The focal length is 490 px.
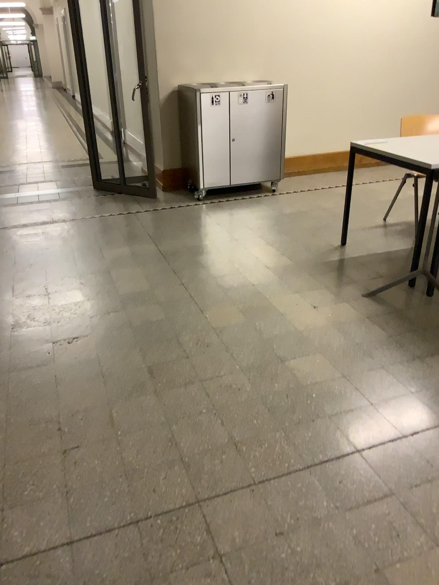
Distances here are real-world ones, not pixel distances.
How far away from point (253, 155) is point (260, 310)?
2496mm

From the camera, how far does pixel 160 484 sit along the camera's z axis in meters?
1.65

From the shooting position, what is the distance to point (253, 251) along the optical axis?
11.4 ft

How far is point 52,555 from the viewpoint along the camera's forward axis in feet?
4.68

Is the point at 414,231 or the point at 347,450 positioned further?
the point at 414,231

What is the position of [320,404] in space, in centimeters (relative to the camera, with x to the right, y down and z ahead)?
(41, 48, 199)

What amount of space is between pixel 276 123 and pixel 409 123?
4.27 ft

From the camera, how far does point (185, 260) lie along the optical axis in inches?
132

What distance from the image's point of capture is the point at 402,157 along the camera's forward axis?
2865mm

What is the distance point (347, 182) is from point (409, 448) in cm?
213

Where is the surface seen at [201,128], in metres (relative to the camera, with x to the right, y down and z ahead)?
(-0.16, -1.42, 4.39)

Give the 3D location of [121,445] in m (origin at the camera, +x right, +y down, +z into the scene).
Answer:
(-0.36, 0.59, 1.82)

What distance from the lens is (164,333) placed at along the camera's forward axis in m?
2.52

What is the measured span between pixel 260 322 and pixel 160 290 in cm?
71

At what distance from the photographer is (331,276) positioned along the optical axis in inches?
121

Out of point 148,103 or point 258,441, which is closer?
point 258,441

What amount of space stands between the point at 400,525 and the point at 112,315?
1.77m

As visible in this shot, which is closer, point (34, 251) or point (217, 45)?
point (34, 251)

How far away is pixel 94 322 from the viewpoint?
2.65 metres

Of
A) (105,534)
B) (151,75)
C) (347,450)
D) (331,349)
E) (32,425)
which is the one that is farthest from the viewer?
(151,75)

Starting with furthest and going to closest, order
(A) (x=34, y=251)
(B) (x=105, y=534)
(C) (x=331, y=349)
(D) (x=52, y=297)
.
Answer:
1. (A) (x=34, y=251)
2. (D) (x=52, y=297)
3. (C) (x=331, y=349)
4. (B) (x=105, y=534)

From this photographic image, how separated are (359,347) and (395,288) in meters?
0.73

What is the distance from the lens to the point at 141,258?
343 centimetres
